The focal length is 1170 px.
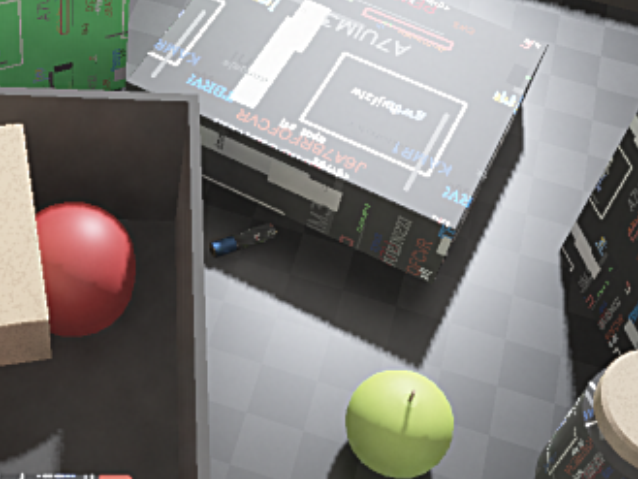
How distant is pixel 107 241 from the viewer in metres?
0.661

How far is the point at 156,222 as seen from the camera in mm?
766

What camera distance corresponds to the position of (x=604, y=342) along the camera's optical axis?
773 millimetres

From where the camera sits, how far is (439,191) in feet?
2.446

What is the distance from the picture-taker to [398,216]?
742 millimetres

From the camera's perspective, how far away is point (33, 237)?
0.585 metres

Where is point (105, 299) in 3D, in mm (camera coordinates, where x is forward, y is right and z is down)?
(660, -121, 34)

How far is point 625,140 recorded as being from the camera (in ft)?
2.348

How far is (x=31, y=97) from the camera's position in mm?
661

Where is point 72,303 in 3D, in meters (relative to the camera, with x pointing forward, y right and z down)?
(0.652, -0.138, 0.036)
